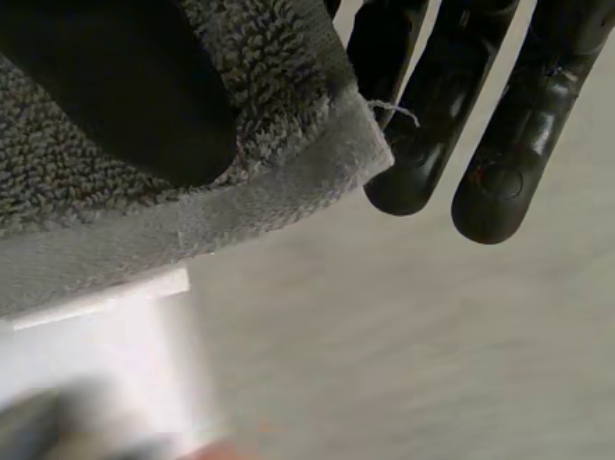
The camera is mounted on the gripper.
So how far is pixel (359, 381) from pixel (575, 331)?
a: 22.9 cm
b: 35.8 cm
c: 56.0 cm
a
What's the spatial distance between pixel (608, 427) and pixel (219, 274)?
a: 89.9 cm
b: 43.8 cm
b
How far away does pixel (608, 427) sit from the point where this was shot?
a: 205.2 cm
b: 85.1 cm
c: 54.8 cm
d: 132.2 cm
c
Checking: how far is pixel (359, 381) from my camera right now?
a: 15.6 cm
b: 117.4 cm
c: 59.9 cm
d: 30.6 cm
c
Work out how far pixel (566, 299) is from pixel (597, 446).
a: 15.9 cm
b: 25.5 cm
a
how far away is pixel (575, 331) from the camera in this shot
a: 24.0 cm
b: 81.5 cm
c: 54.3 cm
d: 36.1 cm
c
